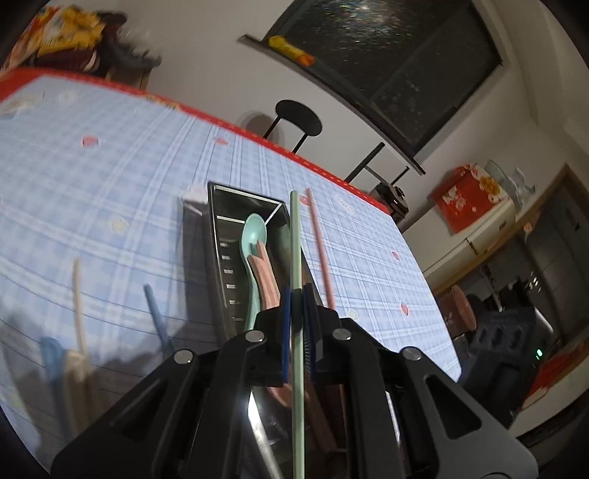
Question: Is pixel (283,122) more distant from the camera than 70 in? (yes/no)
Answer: No.

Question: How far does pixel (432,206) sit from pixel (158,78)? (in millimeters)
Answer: ~2197 mm.

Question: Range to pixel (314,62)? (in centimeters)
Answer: ~88.3 cm.

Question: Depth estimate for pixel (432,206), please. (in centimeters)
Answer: ~174.9 cm.

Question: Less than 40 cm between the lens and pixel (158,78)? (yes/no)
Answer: No.

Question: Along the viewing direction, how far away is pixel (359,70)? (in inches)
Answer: ~40.9 in.

